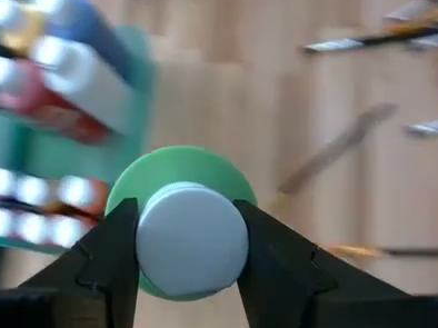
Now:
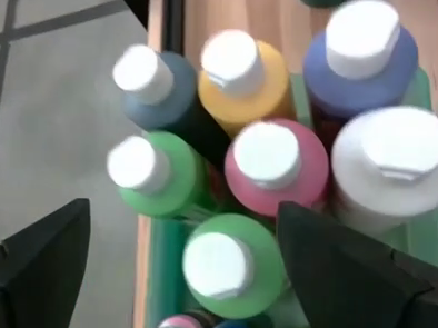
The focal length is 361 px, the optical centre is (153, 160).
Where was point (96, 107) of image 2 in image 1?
hidden
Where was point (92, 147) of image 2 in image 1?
hidden
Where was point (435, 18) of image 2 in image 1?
[189, 5]
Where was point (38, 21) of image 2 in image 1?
out of view
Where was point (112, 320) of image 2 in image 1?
hidden
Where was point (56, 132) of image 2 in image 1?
hidden
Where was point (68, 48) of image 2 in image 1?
hidden
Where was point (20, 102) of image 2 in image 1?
out of view
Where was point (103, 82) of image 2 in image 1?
hidden
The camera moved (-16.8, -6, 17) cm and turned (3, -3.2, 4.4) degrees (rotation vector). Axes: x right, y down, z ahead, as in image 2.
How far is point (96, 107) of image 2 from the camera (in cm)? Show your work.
In image 1: hidden, so can't triangulate
Depth by eye ≈ 149.4 cm
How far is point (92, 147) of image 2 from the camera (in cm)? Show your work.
In image 1: hidden, so can't triangulate
Depth by eye ≈ 145.0 cm
